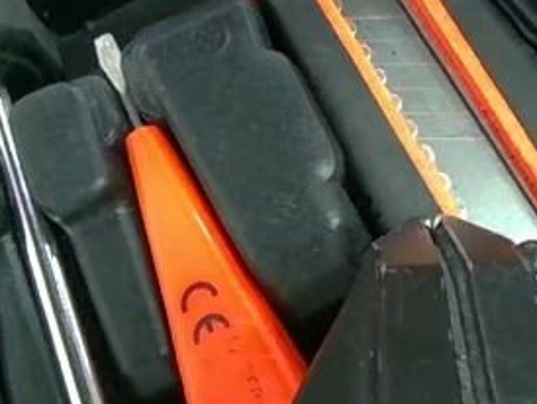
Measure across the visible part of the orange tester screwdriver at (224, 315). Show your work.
Physical size: about 1.4 cm
Edge pixels: (171, 329), (268, 304)
Size in pixels = sqrt((268 - 171)^2 + (329 - 304)^2) = 100 px
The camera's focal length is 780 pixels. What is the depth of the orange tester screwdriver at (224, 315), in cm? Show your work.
Depth = focal length * physical size / size in pixels = 780 * 1.4 / 100 = 10.9 cm
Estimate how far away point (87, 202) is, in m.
0.11
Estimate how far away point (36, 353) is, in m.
0.11
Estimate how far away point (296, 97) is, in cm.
11.2
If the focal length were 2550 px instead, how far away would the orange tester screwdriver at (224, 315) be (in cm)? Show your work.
Depth = focal length * physical size / size in pixels = 2550 * 1.4 / 100 = 35.7 cm
